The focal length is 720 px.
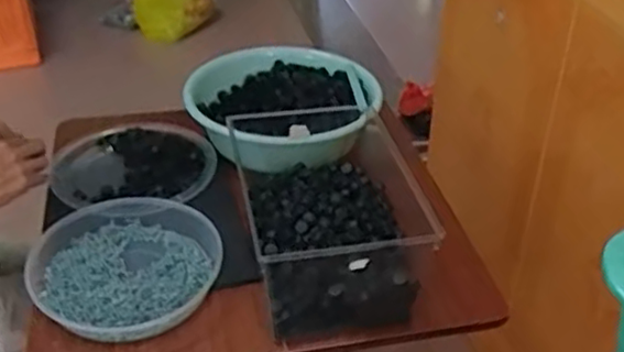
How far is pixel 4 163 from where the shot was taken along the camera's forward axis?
39.29 inches

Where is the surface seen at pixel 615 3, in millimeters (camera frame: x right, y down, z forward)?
(404, -229, 952)

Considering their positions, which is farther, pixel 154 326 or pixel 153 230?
pixel 153 230

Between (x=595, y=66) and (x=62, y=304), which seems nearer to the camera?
(x=62, y=304)

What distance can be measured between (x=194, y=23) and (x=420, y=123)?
1246mm

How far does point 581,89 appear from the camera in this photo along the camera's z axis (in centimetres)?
104.2

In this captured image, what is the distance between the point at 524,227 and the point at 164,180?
0.635 m

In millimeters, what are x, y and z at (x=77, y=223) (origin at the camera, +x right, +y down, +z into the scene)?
(-312, 64, 971)

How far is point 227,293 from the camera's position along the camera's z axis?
891 millimetres

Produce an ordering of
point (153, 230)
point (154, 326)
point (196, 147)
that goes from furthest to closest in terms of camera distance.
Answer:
1. point (196, 147)
2. point (153, 230)
3. point (154, 326)

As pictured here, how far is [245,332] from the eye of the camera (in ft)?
2.749

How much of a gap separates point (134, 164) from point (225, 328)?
1.157 ft

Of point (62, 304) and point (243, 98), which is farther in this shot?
point (243, 98)

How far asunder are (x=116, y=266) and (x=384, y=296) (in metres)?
0.348

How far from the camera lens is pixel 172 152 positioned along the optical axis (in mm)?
1137

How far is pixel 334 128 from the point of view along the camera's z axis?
104.2cm

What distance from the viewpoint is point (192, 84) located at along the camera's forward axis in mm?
1166

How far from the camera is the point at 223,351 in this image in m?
0.834

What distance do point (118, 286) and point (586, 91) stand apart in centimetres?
70.0

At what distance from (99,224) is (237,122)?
230 mm

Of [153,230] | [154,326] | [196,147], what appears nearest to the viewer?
[154,326]

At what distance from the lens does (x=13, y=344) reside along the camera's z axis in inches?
42.78

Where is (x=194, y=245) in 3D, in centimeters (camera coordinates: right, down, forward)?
(-15.7, 9.3, 96.3)
